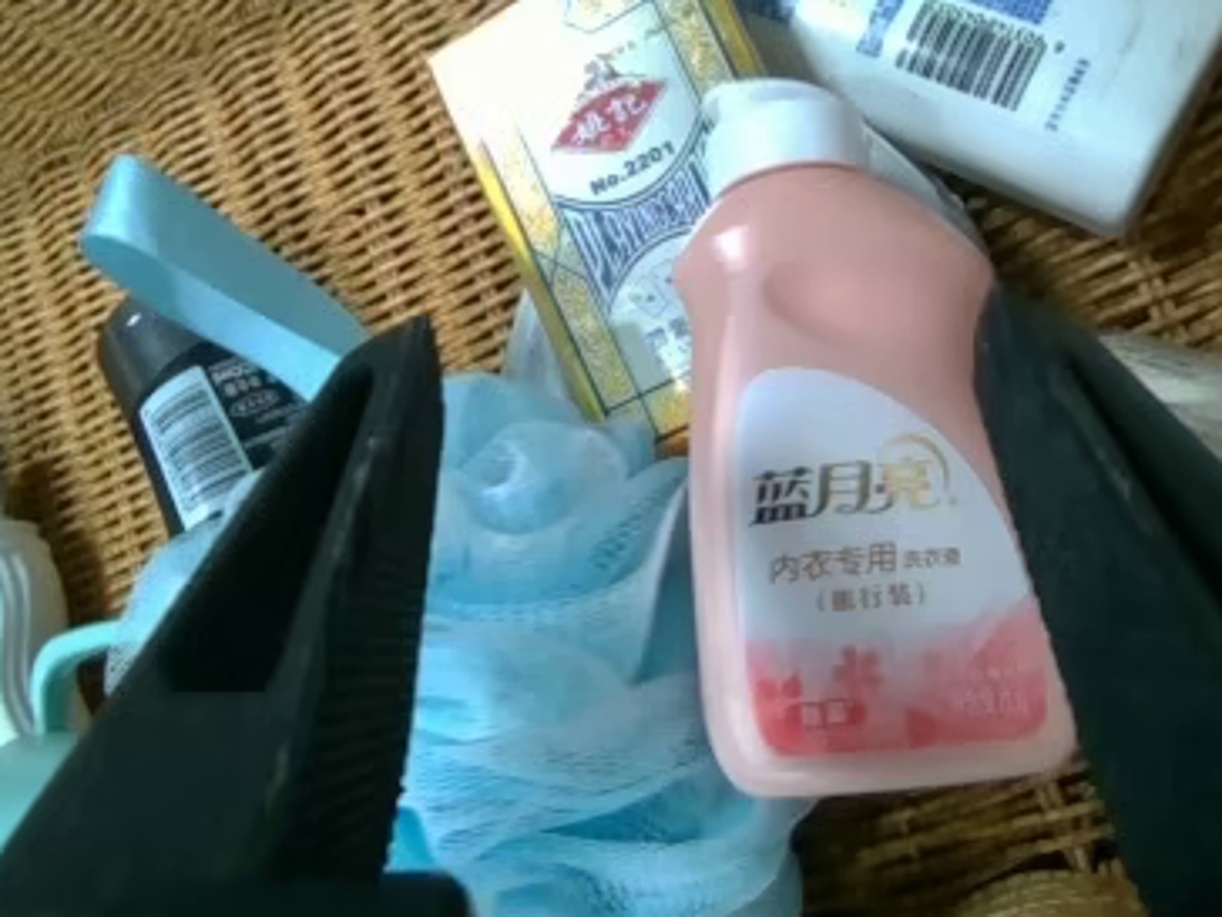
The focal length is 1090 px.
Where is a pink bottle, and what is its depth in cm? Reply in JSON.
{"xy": [877, 649], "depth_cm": 15.1}
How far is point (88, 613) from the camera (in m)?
0.339
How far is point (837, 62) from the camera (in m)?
0.222
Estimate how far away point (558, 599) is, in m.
0.185
